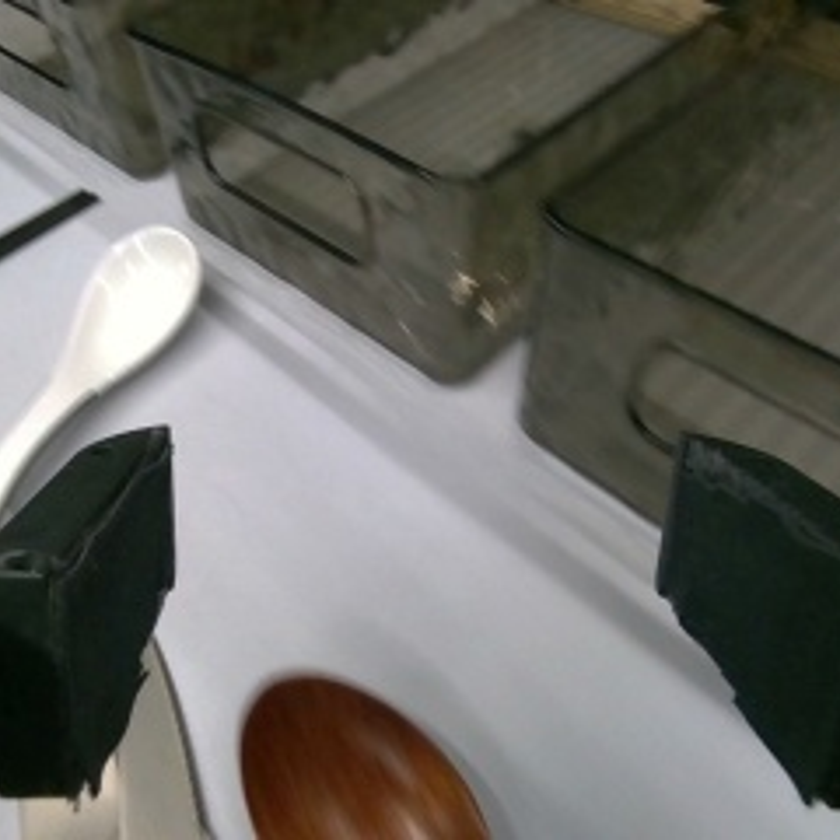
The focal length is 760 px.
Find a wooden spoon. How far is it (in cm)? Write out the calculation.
Location: (351, 778)
Endpoints: (243, 757), (446, 757)
Apparent span = 446 - 243 = 203 px
Physical span ≈ 4.4 cm
Distance from the camera = focal length · physical span / apparent span = 760 · 4.4 / 203 = 16.5 cm
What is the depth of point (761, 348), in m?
0.147
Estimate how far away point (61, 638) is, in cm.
6.5
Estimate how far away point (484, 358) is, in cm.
24.0
